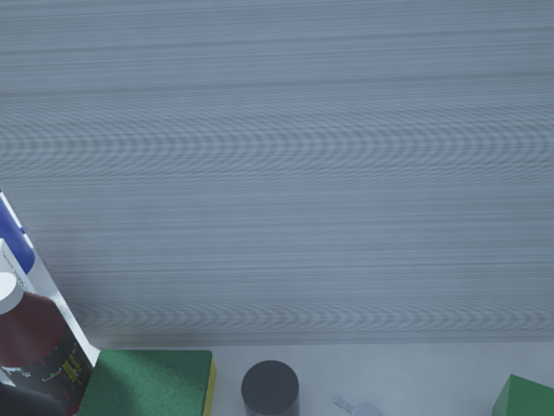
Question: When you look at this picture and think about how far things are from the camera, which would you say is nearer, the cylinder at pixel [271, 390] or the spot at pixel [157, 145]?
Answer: The spot at pixel [157, 145]

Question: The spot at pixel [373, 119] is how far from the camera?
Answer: 29.3 centimeters

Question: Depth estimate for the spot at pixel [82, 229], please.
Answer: 36.3 centimeters

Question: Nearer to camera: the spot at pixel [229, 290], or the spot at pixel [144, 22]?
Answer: The spot at pixel [144, 22]

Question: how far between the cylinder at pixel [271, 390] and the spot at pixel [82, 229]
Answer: 20.0 centimeters

